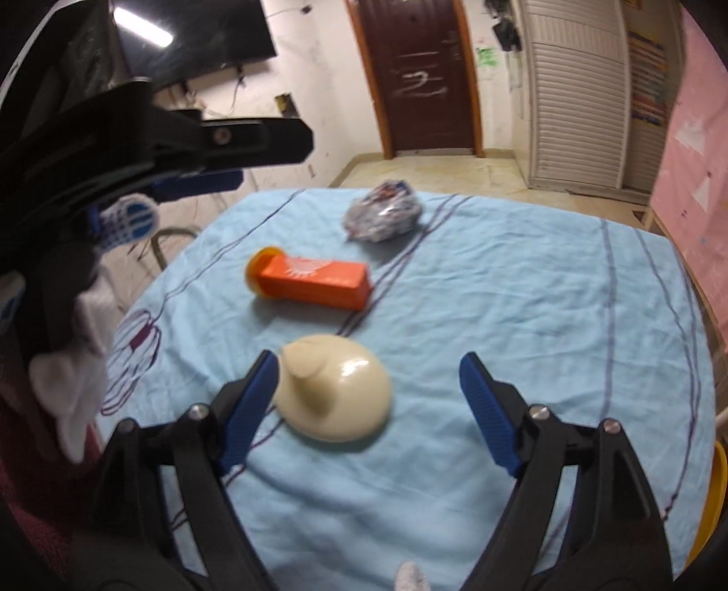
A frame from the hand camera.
Could you tell me how far apart the box near (319, 280) and the wrapper near (382, 216) really are?
About 3.2 in, straight-line.
How far does the camera sit from the box near (319, 280)?
The camera is 7.4 in from the box near (319, 280).
At what distance from the camera does the wrapper near (382, 216) appear?
Somewhere near 9.0 in.
Looking at this photo, what's the depth of the surface at (457, 469)?
I'd estimate 4.2 in.
From this vantage point, how far off is the surface at (277, 102)?
Approximately 54.5 in.
